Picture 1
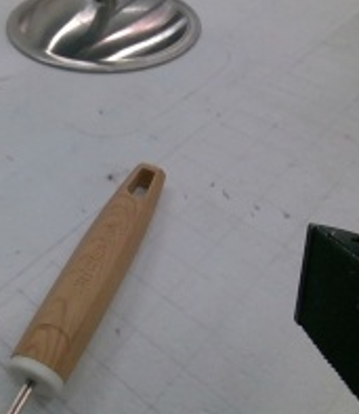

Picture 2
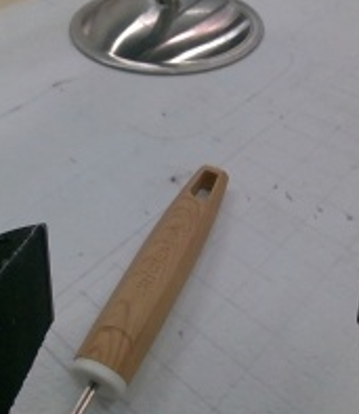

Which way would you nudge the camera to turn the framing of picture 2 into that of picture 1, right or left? Right.
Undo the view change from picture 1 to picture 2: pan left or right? Right.
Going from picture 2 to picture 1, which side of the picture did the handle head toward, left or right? Left.
